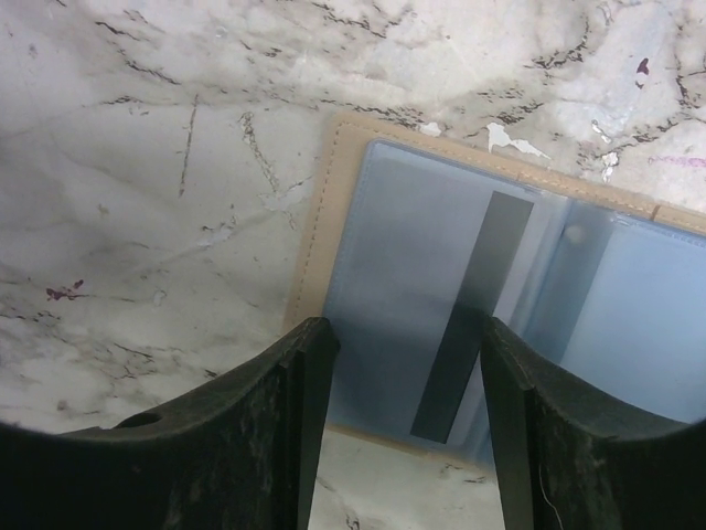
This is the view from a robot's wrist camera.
If the robot picked up the dark strip at pixel 507,209, it would carry it to the card holder at pixel 658,298 by moving it to the right in the frame.
Considering only the image's vertical axis, the way the dark strip at pixel 507,209 lies from the card holder at pixel 658,298 is up.
